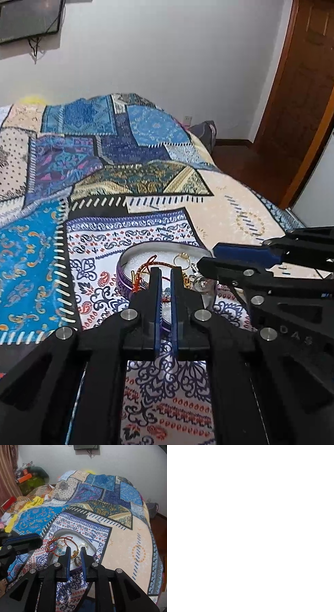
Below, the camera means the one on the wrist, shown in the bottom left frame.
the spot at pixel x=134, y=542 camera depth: 20.1 cm
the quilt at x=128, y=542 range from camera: 20.1 cm
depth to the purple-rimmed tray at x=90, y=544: 16.3 cm
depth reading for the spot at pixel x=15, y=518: 37.5 cm
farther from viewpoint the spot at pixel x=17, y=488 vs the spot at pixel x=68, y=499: The spot at pixel x=17, y=488
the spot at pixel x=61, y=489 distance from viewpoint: 51.7 cm
